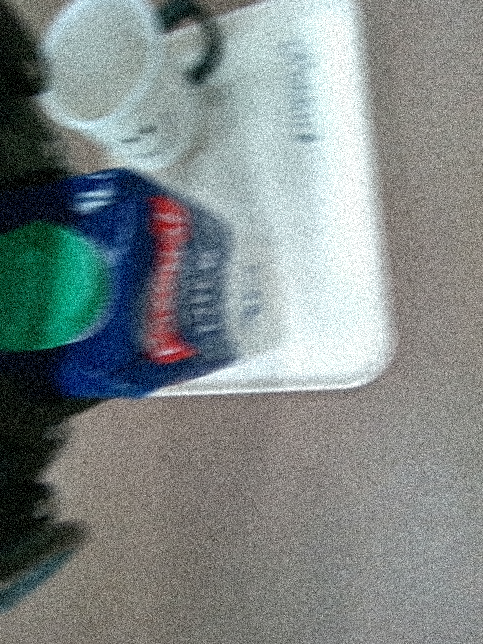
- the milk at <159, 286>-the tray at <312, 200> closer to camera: milk
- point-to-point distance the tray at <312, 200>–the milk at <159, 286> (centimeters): 21
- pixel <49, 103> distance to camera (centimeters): 27
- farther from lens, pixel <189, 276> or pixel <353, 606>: pixel <353, 606>
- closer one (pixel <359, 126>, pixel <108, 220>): pixel <108, 220>
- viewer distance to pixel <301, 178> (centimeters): 30
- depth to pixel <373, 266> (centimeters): 28
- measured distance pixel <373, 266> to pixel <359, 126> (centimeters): 11
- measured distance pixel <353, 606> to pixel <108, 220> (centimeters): 32
